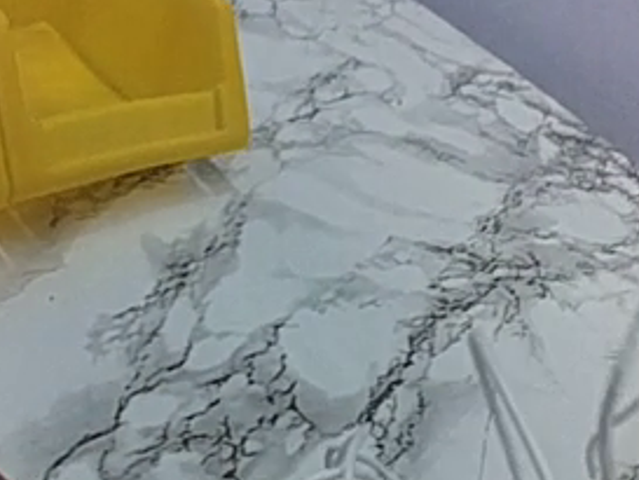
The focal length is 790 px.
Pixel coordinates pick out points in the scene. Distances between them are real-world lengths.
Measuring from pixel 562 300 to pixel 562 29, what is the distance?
0.359 meters

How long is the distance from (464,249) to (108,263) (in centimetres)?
18.6

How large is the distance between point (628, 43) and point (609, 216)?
0.213m

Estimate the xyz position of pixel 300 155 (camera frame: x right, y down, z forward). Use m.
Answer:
(-0.010, -0.044, 0.415)

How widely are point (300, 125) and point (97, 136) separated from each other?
164 mm

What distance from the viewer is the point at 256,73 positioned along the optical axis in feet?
1.547

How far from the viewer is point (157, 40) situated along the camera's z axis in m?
0.369

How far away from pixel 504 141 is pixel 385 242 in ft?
0.613

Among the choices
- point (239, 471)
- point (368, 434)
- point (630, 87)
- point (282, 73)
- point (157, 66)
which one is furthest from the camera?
point (630, 87)

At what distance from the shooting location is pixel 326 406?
288 millimetres

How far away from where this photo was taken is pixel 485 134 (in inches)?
20.77

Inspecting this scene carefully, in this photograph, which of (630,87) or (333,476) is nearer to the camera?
(333,476)

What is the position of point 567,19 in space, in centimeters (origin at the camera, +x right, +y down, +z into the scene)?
(21.8, -20.0, 66.6)

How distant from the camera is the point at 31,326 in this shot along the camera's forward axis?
0.877 ft

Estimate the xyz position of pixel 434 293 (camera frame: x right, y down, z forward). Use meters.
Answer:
(0.053, 0.025, 0.366)

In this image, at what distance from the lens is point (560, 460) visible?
0.310 m

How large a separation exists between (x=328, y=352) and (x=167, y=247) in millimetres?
80

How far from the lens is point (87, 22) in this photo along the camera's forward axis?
1.324 feet

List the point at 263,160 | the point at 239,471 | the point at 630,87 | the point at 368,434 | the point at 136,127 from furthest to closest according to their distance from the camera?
the point at 630,87 → the point at 263,160 → the point at 136,127 → the point at 368,434 → the point at 239,471

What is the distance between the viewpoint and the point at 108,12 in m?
0.389

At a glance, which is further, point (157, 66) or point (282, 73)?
point (282, 73)

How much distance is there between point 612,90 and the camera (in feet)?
2.145

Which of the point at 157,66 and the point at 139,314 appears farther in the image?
the point at 157,66
